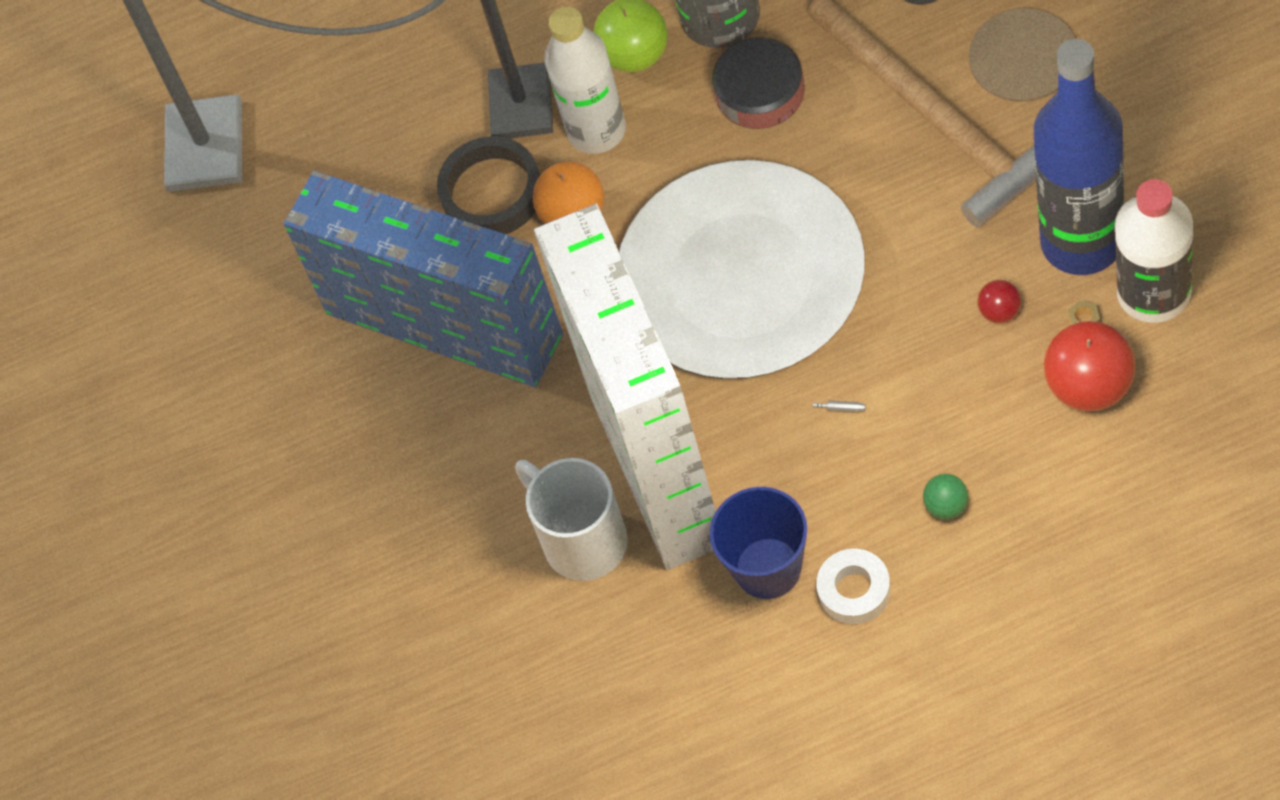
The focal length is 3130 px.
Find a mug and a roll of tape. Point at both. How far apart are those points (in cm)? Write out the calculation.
Mug: at (574, 517), depth ≈ 277.2 cm
Roll of tape: at (845, 568), depth ≈ 269.9 cm
Offset across the image ≈ 23.9 cm
Depth offset = 277.2 − 269.9 = 7.3 cm
Distance = √(offset across the image² + depth offset²) = √(23.9² + 7.3²) = 25.0 cm
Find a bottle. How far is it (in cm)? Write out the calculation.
Pixel: (1078, 168)
Opposite edges: (1035, 158), (1123, 155)
Size in pixels = √((1123 − 1035)² + (158 − 155)²) = 88 px
True size ≈ 7.4 cm
Depth = focal length × true size ÷ size in pixels = 3130 × 7.4 ÷ 88 = 263.2 cm
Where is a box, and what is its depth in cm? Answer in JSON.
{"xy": [425, 278], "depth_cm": 273.1}
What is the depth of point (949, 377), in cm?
278.7
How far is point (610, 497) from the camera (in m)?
2.677
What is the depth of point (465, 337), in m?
2.810
